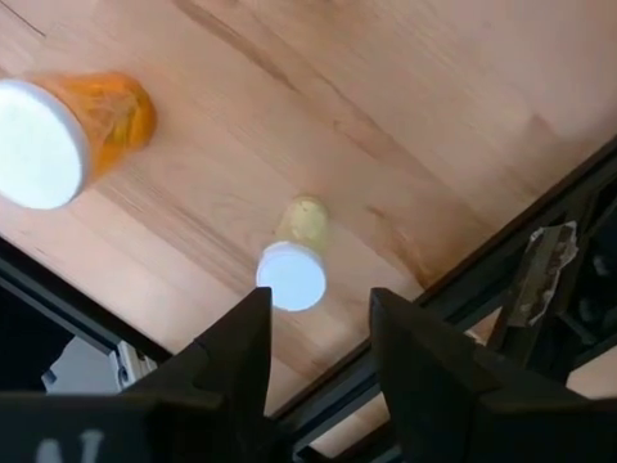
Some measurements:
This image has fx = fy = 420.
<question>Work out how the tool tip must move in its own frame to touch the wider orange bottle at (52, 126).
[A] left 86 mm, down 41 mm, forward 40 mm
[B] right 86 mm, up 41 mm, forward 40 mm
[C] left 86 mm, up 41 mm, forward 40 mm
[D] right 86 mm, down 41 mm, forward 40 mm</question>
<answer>C</answer>
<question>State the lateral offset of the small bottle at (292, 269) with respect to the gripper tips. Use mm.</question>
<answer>Left 9 mm</answer>
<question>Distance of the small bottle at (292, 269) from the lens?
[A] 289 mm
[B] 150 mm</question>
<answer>B</answer>
